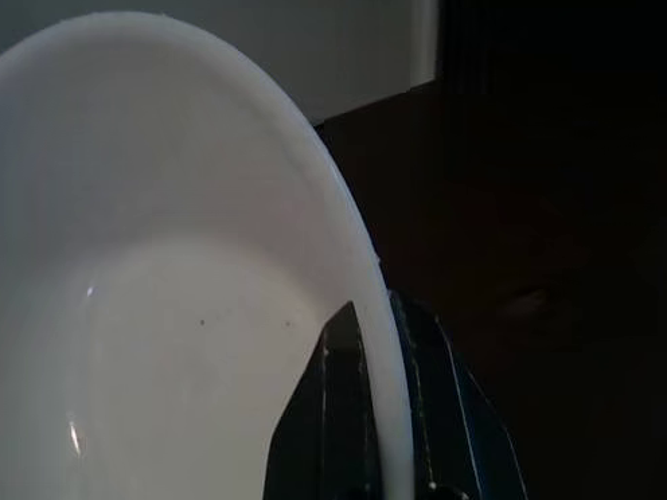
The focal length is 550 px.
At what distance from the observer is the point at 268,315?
4.59 inches

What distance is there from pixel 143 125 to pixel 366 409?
74 millimetres

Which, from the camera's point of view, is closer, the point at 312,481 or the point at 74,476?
the point at 312,481

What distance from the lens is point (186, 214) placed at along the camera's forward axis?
0.125 meters

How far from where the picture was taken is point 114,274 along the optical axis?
138mm

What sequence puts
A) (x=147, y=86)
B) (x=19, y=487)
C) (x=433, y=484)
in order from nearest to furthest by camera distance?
(x=433, y=484) → (x=147, y=86) → (x=19, y=487)

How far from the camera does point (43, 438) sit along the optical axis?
139 mm

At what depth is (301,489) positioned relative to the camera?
0.065 metres

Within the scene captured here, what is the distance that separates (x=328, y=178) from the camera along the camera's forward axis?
76 millimetres

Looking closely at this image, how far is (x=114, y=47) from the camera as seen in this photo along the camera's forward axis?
0.093 metres

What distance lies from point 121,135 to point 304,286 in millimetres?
50

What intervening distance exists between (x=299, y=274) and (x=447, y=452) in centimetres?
5.5

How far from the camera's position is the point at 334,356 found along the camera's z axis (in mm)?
77

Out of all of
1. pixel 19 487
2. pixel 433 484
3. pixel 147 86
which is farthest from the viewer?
pixel 19 487

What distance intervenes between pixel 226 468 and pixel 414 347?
6.6cm

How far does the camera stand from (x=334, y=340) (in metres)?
0.080

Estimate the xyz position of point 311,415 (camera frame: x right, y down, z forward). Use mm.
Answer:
(-3, 21, 71)

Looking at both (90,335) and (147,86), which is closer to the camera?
(147,86)

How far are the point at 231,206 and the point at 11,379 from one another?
0.254 ft

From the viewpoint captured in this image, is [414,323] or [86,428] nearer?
[414,323]

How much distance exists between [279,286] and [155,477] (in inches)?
2.26

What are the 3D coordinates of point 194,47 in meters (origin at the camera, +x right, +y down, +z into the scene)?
(-0.021, -0.031, 0.083)

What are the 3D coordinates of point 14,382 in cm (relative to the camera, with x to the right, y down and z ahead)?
(-8.1, 3.4, 14.0)
